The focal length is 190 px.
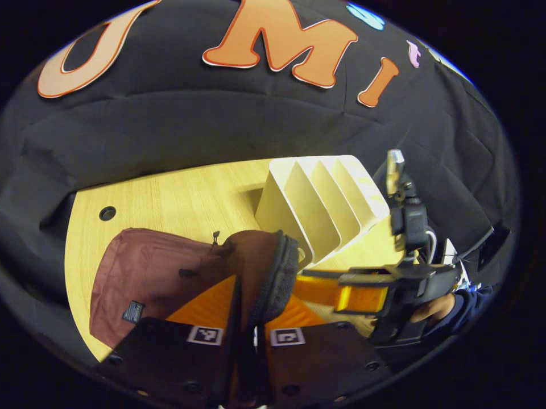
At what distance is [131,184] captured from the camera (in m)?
0.445

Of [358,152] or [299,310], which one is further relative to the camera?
[358,152]

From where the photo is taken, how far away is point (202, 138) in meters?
0.440

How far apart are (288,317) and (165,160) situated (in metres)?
0.536

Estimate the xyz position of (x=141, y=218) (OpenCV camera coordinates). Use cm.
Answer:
(-34.4, 4.3, 39.0)

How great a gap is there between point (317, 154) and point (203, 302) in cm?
76.9

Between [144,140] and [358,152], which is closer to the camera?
[144,140]

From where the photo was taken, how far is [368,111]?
1.827 feet

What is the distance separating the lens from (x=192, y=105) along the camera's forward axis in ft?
1.067

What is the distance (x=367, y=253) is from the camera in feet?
1.762

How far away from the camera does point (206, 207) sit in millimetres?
480

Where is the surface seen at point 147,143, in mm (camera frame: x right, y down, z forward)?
(-311, -182, 355)

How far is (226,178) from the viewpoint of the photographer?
57.9cm

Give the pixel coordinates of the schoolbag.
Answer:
[150, 272]

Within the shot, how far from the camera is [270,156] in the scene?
0.679m

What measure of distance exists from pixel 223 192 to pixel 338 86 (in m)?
0.527

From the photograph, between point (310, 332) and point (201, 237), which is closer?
point (310, 332)

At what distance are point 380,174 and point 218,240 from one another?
1.055 metres
